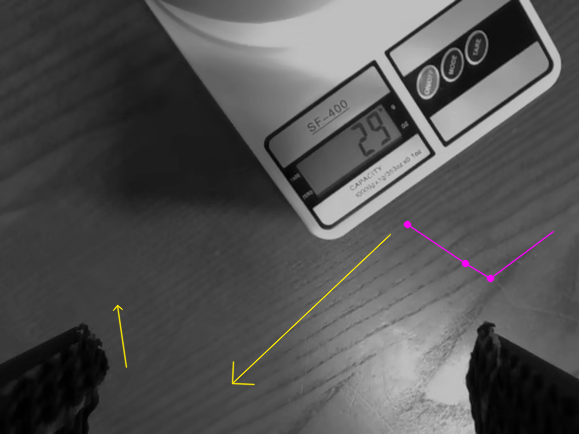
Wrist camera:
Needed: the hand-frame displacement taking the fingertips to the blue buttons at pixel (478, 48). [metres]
right by 0.093 metres; up by 0.063 metres; forward by 0.137 metres

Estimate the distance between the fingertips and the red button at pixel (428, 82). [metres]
0.155 metres

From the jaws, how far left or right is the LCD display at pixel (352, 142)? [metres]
right by 0.032 metres

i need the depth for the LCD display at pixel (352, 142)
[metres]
0.193 metres

